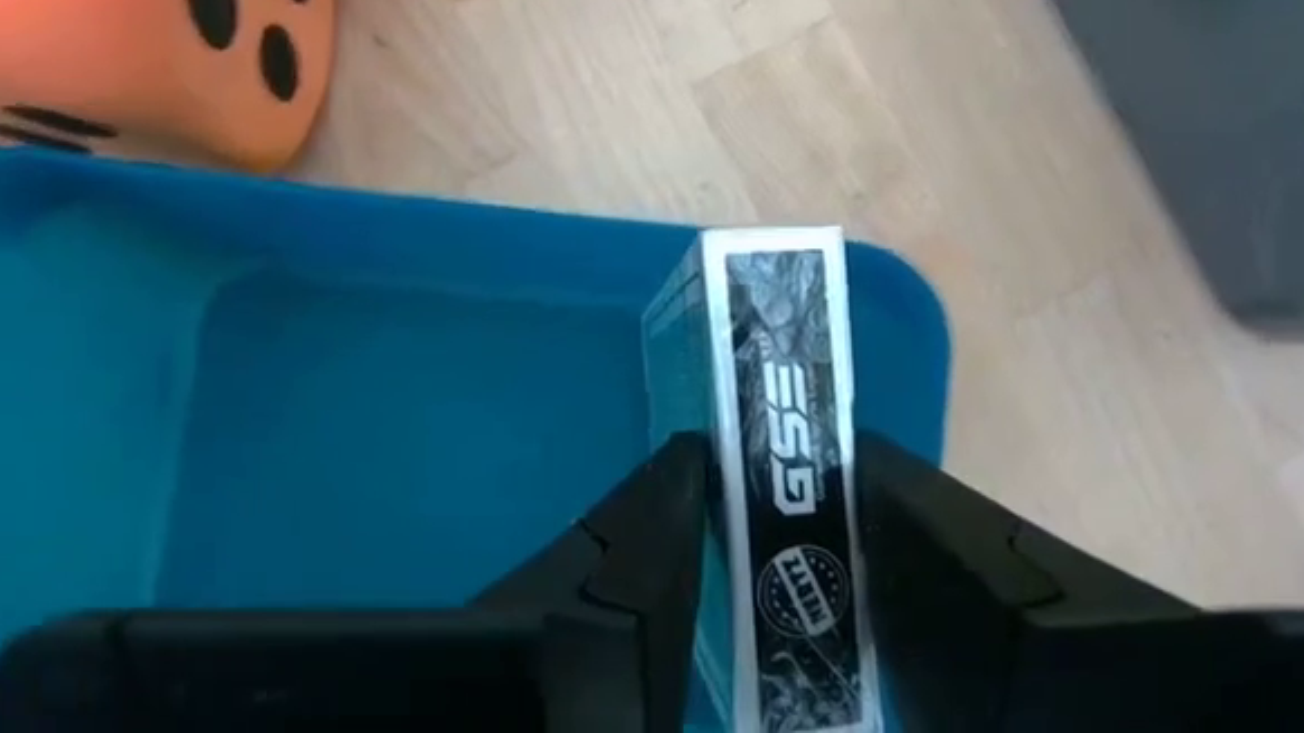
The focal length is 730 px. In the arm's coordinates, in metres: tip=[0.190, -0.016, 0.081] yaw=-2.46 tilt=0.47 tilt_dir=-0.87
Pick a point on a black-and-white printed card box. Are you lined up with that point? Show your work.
Black-and-white printed card box: at (780, 431)
Spot straight below the gripper: (770, 457)
Offset right in the image ≈ 0.000 m
Offset up in the image ≈ 0.004 m
Image right, in the arm's axes = (cos(yaw), sin(yaw)) = (cos(-2.46), sin(-2.46)) = (-0.777, -0.630)
Image up, in the arm's axes = (-sin(yaw), cos(yaw)) = (0.630, -0.777)
Move = offset right * image right + offset up * image up = 0.000 * (-0.777, -0.630) + 0.004 * (0.630, -0.777) = (0.003, -0.003) m
Target = tip + move = (0.190, -0.016) + (0.003, -0.003) = (0.193, -0.019) m
Distance to move = sqrt(0.003^2 + (-0.003)^2) = 0.004 m
Lined up (within 0.02 m)? 0.004 < 0.02, so yes
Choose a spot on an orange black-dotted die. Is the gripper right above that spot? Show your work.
Orange black-dotted die: at (148, 28)
Spot straight below the gripper: (770, 457)
Offset right in the image ≈ -0.110 m
Offset up in the image ≈ 0.074 m
Image right, in the arm's axes = (cos(yaw), sin(yaw)) = (cos(-2.46), sin(-2.46)) = (-0.777, -0.630)
Image up, in the arm's axes = (-sin(yaw), cos(yaw)) = (0.630, -0.777)
Move = offset right * image right + offset up * image up = -0.110 * (-0.777, -0.630) + 0.074 * (0.630, -0.777) = (0.132, 0.012) m
Target = tip + move = (0.190, -0.016) + (0.132, 0.012) = (0.322, -0.004) m
Distance to move = sqrt(0.132^2 + 0.012^2) = 0.133 m
Lined up (within 0.02 m)? 0.133 >= 0.02, so no
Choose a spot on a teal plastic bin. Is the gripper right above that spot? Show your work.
Teal plastic bin: at (364, 406)
Spot straight below the gripper: (770, 457)
Offset right in the image ≈ -0.100 m
Offset up in the image ≈ 0.008 m
Image right, in the arm's axes = (cos(yaw), sin(yaw)) = (cos(-2.46), sin(-2.46)) = (-0.777, -0.630)
Image up, in the arm's axes = (-sin(yaw), cos(yaw)) = (0.630, -0.777)
Move = offset right * image right + offset up * image up = -0.100 * (-0.777, -0.630) + 0.008 * (0.630, -0.777) = (0.083, 0.057) m
Target = tip + move = (0.190, -0.016) + (0.083, 0.057) = (0.273, 0.041) m
Distance to move = sqrt(0.083^2 + 0.057^2) = 0.101 m
Lined up (within 0.02 m)? 0.101 >= 0.02, so no
